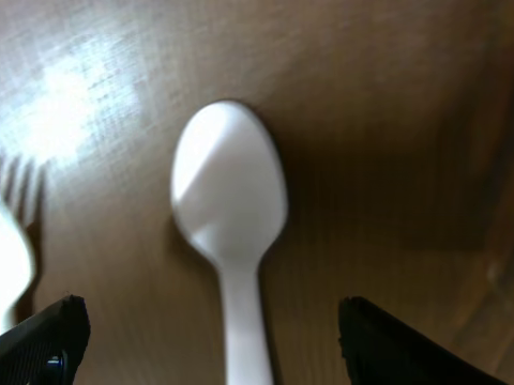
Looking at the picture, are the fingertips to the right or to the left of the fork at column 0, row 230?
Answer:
Right
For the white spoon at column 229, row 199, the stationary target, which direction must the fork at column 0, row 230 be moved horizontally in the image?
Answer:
Right
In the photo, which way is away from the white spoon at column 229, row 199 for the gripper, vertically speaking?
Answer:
Down
